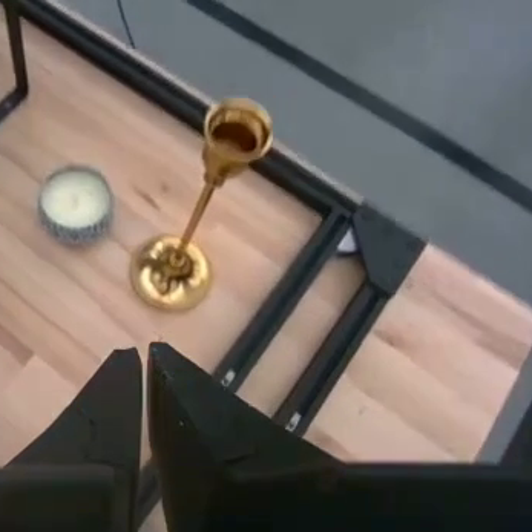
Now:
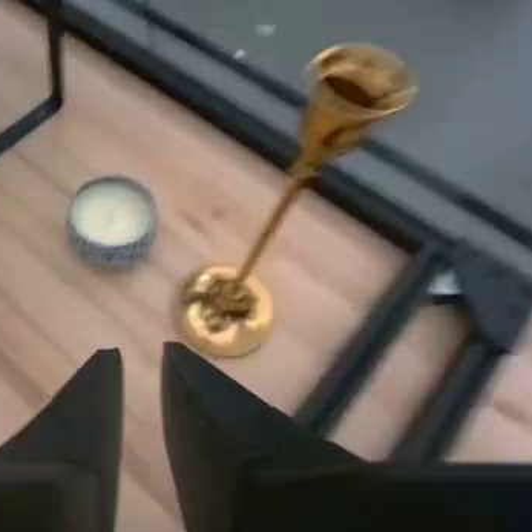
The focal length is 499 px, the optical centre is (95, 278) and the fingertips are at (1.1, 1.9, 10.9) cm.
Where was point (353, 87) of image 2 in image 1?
[242, 128]
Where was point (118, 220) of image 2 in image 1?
[81, 205]
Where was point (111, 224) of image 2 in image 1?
[75, 209]
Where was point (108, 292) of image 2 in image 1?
[76, 262]
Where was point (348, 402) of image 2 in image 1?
[269, 342]
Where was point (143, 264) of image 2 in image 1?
[103, 237]
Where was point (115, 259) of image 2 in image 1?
[80, 238]
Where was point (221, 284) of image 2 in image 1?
[167, 253]
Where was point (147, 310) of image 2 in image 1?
[110, 276]
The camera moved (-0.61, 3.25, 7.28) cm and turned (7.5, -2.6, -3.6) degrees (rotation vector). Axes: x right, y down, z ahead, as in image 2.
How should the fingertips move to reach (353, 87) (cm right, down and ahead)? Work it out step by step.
In image 1: (242, 128)
Lens distortion: small
With the camera's turn undone = (242, 128) rotated by (-7.5, 2.6, 3.6) degrees = (269, 205)
Shift in y = 205 − 87 = 118 px
Pixels from centre = 205 − 278 = -73 px
Depth = (focal length × move down − pixels from centre × move ahead) ÷ shift = (499 × 3.25 − (-73) × 7.28) ÷ 118 = (1621.75 − (-531.44)) ÷ 118 = 2153.19 ÷ 118 = 18.2 cm
Right of the camera ≈ 9.5 cm
Down from the camera ≈ -7.1 cm
From the fingertips = (right, down, depth) − fingertips = (9.5, -7.1, 18.2) − (1.1, 1.9, 10.9) = (8.4, -9.0, 7.3) cm
Between the fingers? no
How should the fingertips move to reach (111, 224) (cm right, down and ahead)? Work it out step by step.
In image 1: (75, 209)
Lens distortion: small
With the camera's turn undone = (75, 209) rotated by (-7.5, 2.6, 3.6) degrees = (100, 274)
Shift in y = 274 − 224 = 50 px
Pixels from centre = 274 − 278 = -4 px
Depth = (focal length × move down − pixels from centre × move ahead) ÷ shift = (499 × 3.25 − (-4) × 7.28) ÷ 50 = (1621.75 − (-29.12)) ÷ 50 = 1650.87 ÷ 50 = 33.0 cm
Right of the camera = (x − centre x) × depth ÷ focal length = (111 − 95) × 33.0 ÷ 499 = 1.1 cm
Down from the camera = (y − centre y) × depth ÷ focal length = (224 − 278) × 33.0 ÷ 499 = -3.6 cm
From the fingertips = (right, down, depth) − fingertips = (1.1, -3.6, 33.0) − (1.1, 1.9, 10.9) = (0.0, -5.5, 22.1) cm
Between the fingers? no
